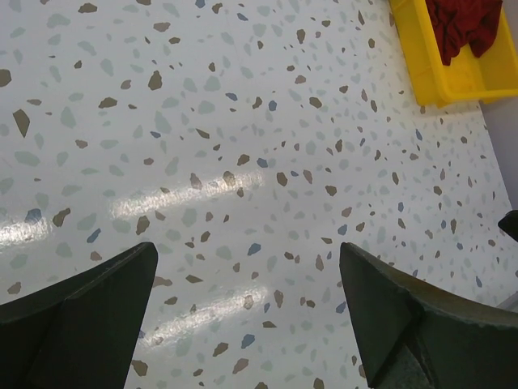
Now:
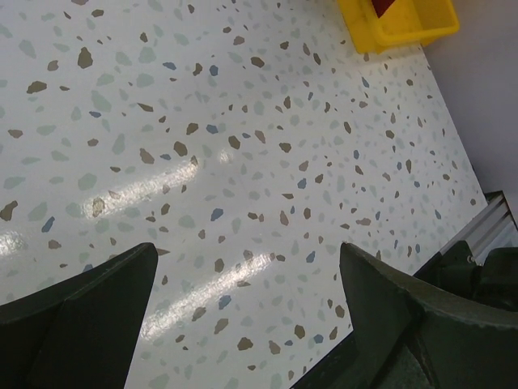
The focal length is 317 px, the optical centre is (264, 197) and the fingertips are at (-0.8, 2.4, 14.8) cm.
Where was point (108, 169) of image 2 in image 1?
[158, 189]
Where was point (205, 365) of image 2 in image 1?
out of view
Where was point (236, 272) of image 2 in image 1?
[264, 312]
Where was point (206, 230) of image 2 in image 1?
[241, 264]
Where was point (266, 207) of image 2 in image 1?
[304, 249]
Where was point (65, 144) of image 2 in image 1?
[123, 160]
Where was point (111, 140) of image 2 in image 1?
[165, 161]
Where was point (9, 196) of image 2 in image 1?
[64, 203]
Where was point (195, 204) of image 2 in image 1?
[235, 236]
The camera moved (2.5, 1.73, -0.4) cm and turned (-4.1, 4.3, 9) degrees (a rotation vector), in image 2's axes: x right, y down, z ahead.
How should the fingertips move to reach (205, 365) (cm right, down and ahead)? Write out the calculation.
Match in image 1: out of view, so can't triangulate
Depth: about 34.6 cm
Right of the camera: about -6.5 cm
Down from the camera: about 18.6 cm
From the fingertips = (right, down, depth) - fingertips = (-6.5, 18.6, 34.6) - (-0.8, 2.4, 14.8) = (-5.7, 16.2, 19.8) cm
Is that point where the fingertips would close? no
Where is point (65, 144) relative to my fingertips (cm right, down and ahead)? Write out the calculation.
Match in image 1: (123, 160)
Lens distortion: small, but there's too little parallax to triangulate reliably
Depth: about 31.7 cm
Right of the camera: about -20.2 cm
Down from the camera: about -5.3 cm
From the fingertips = (right, down, depth) - fingertips = (-20.2, -5.3, 31.7) - (-0.8, 2.4, 14.8) = (-19.4, -7.7, 16.9) cm
Is that point where the fingertips would close? no
